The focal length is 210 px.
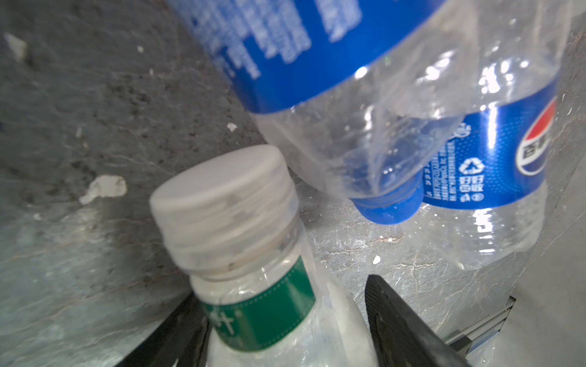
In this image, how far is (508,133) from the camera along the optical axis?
2.60 inches

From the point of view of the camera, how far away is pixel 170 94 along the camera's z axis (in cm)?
6.8

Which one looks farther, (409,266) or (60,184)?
(409,266)

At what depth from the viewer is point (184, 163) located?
0.076 meters

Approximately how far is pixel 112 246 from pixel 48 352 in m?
0.043

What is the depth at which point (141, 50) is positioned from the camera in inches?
2.43

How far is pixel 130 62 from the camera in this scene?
61mm

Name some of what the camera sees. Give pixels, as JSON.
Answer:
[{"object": "grey-white cap", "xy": [229, 205]}]

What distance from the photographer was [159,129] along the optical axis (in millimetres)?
69

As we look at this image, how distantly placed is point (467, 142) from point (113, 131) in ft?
0.381

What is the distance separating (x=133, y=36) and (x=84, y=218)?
56 mm

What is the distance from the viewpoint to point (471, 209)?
82 mm

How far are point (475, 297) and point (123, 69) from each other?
44.5cm

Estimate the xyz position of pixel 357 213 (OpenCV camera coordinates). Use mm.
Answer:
(40, 23, 127)

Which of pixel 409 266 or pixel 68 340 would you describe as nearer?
pixel 68 340

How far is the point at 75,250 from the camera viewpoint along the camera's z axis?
0.068 metres

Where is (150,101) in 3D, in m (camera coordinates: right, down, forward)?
(-0.046, -0.022, 0.066)

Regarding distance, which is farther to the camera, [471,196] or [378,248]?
[378,248]
